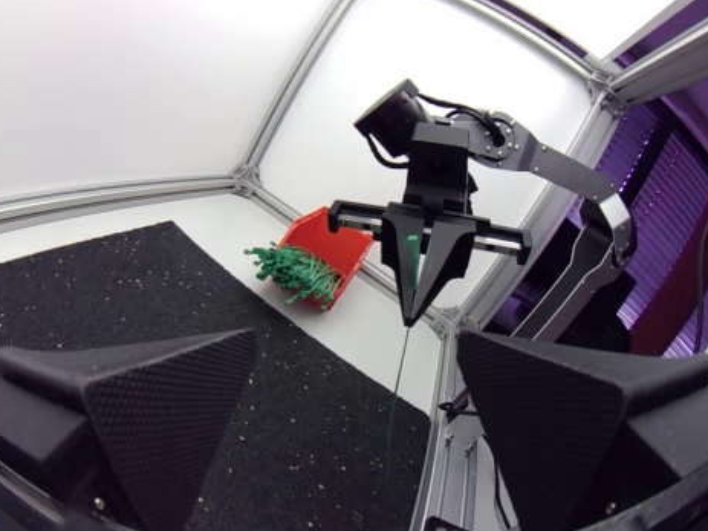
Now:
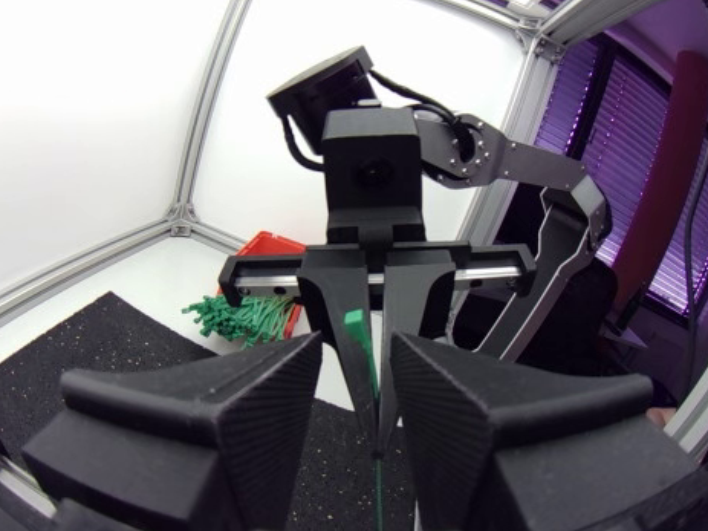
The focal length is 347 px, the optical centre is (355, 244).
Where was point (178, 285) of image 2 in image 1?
[233, 234]
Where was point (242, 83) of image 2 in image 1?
[334, 71]
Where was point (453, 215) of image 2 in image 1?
hidden
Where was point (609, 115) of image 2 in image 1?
[656, 186]
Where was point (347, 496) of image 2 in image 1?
[361, 454]
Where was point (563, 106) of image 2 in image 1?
[615, 168]
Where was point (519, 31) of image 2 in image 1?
[590, 82]
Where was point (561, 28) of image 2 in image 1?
[628, 86]
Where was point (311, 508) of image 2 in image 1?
[326, 455]
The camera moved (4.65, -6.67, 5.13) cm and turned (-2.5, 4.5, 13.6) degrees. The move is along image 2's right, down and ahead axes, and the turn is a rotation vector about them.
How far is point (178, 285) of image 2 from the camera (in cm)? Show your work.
Match in image 1: (233, 234)
Lens distortion: too large to triangulate
Depth by eye ≈ 65.0 cm
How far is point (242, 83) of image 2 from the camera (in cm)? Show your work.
Match in image 1: (334, 71)
Lens distortion: too large to triangulate
Depth by eye ≈ 76.0 cm
